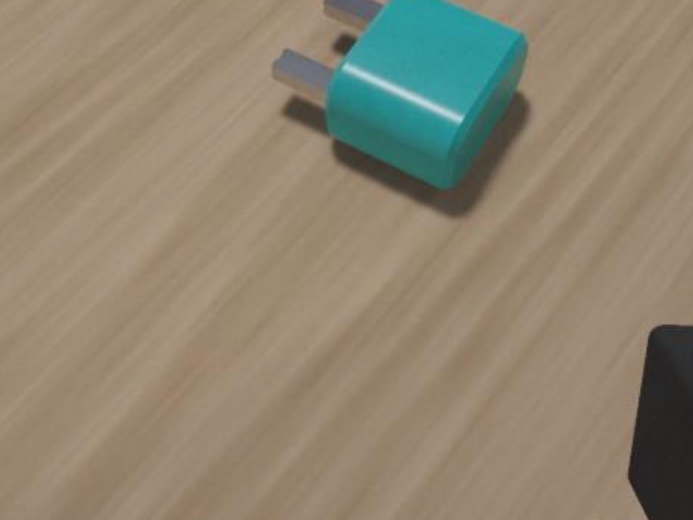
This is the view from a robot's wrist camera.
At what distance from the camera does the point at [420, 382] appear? About 0.196 m.
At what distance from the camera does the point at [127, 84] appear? About 0.232 m.
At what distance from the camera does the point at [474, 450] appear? About 0.190 m.
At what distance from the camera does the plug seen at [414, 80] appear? About 0.205 m.
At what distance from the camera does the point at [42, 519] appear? About 0.183 m.
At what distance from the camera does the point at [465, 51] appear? About 0.209 m.
